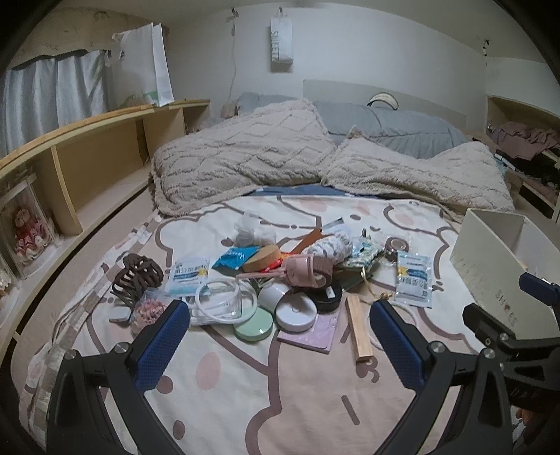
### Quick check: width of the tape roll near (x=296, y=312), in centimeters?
roughly 5.2 cm

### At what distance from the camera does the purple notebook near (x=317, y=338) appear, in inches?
About 9.2 in from the camera.

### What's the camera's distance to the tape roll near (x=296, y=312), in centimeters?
It's about 25.3 cm away.

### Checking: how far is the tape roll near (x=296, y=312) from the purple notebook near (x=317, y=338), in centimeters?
Best guess: 4.3 cm.

